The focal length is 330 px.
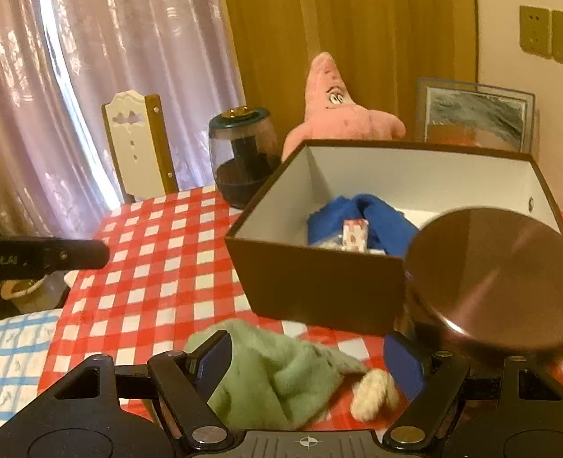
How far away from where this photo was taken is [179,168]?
157.7 cm

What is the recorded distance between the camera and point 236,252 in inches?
13.14

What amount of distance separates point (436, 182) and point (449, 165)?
35 mm

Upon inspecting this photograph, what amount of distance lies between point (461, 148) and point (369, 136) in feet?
0.502

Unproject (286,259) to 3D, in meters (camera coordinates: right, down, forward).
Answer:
(0.004, 0.028, 0.312)

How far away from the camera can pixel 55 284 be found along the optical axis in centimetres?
156.1

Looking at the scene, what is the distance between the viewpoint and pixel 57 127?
1.286 meters

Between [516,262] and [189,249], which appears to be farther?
[189,249]

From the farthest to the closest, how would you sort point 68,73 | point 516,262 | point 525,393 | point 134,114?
1. point 68,73
2. point 134,114
3. point 516,262
4. point 525,393

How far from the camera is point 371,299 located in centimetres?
29.9

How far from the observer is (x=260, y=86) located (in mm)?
594

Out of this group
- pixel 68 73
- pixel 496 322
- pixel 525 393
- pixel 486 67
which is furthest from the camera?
pixel 68 73

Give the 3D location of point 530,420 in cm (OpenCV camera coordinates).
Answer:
(5.1, 3.9, 4.7)

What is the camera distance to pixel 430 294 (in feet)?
0.439

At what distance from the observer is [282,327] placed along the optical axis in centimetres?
37.6

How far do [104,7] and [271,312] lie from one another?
4.752 ft

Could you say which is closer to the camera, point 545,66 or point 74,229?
point 545,66

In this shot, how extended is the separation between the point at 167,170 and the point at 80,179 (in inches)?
31.85

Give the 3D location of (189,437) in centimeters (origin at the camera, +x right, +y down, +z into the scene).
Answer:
(-1.9, 3.9, 5.4)

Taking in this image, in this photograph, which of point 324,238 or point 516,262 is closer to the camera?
point 516,262

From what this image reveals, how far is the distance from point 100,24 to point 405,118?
1.316 meters

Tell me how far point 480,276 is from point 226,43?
145.4 cm

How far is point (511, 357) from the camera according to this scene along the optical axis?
0.075m
